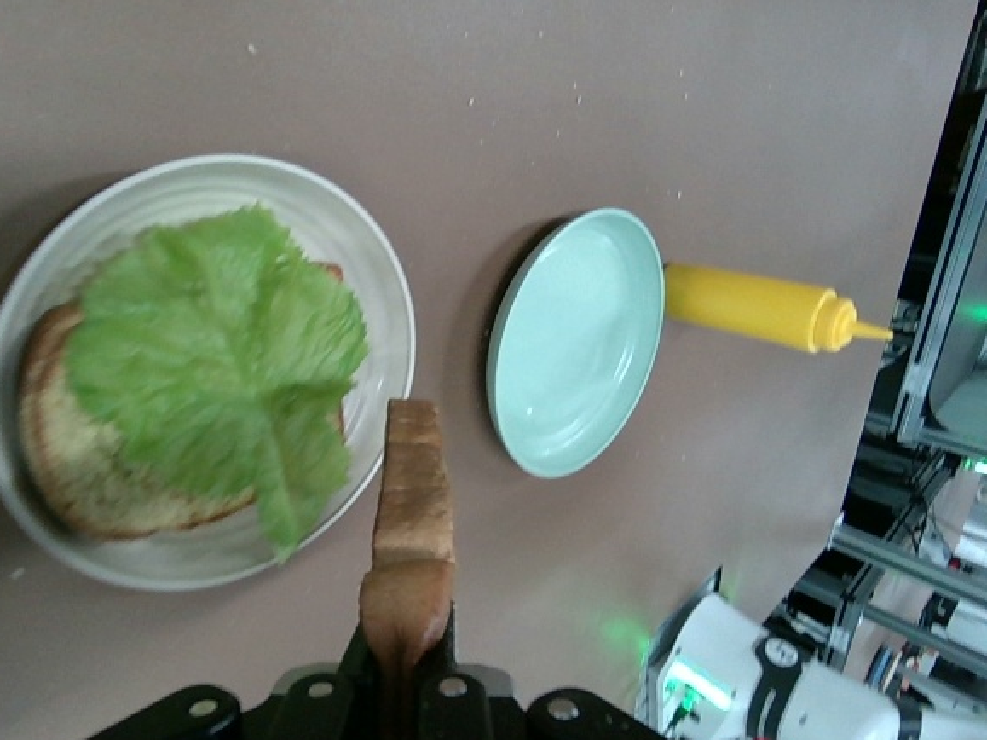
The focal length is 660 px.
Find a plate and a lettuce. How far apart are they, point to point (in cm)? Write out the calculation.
Plate: at (575, 336), depth ≈ 51.2 cm
Lettuce: at (215, 346), depth ≈ 29.0 cm
Gap in the image plane ≈ 20.2 cm
Depth gap = 51.2 − 29.0 = 22.2 cm
Total distance = √(gap in the image plane² + depth gap²) = √(20.2² + 22.2²) = 30.0 cm
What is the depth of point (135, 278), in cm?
26.1
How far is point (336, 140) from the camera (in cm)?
32.6
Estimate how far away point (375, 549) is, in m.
0.145
